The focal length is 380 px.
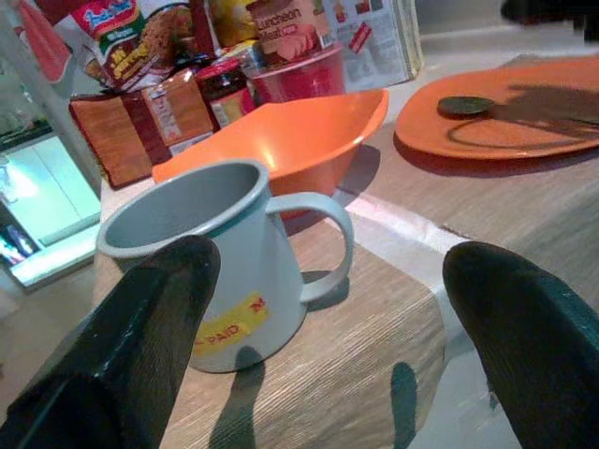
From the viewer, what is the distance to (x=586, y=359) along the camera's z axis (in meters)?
0.059

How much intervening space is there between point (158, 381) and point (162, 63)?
1.652ft

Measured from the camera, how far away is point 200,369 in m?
0.186

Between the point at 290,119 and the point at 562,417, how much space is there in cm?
35.4

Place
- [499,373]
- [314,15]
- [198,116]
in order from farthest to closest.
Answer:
[198,116]
[314,15]
[499,373]

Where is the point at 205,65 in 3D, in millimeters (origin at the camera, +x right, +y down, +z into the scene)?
(-135, -212, 505)

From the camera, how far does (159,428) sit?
0.237ft

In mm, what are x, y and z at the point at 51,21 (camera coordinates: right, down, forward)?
(-302, -238, 443)

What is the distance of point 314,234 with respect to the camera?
27.0 cm

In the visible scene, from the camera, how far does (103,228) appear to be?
0.182 metres

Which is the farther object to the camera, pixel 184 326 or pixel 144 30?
pixel 144 30

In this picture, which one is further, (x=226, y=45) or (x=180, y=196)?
(x=226, y=45)

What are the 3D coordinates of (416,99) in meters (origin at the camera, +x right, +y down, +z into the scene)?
(0.118, -0.134, 0.411)

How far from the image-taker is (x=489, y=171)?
0.882 feet

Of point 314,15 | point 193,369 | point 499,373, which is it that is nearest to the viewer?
point 499,373

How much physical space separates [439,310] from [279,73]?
0.350 metres

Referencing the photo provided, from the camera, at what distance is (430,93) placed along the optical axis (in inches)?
16.30

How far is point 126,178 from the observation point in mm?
518

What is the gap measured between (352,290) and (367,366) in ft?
0.141

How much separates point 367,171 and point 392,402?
19.2 centimetres

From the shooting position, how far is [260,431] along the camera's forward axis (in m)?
0.166

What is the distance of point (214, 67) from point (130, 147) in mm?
154

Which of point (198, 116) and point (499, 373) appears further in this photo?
point (198, 116)
